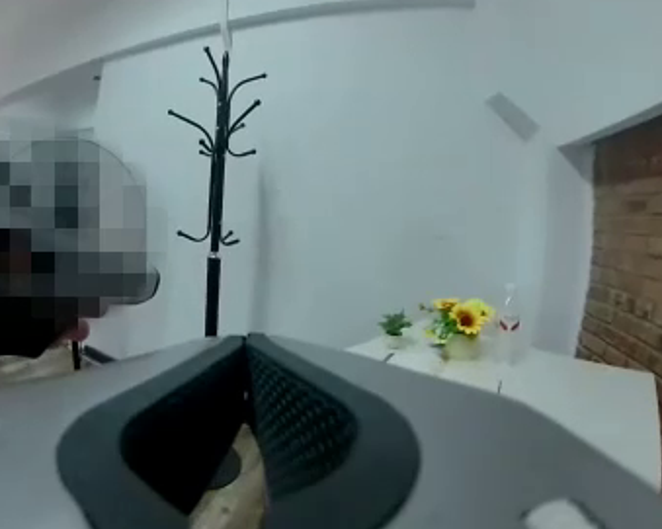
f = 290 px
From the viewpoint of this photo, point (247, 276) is 138.5 cm away.
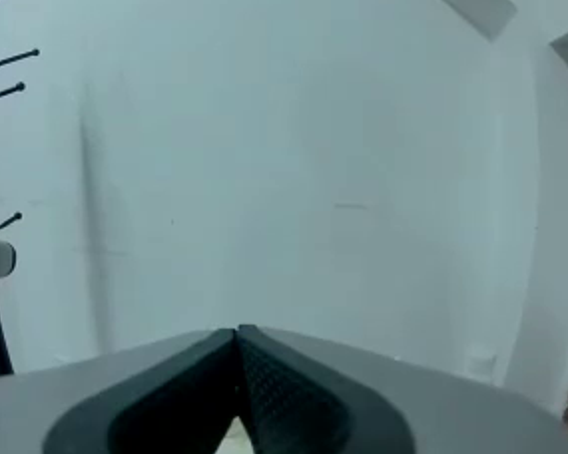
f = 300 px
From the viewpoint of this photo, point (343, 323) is 77.9 cm away.
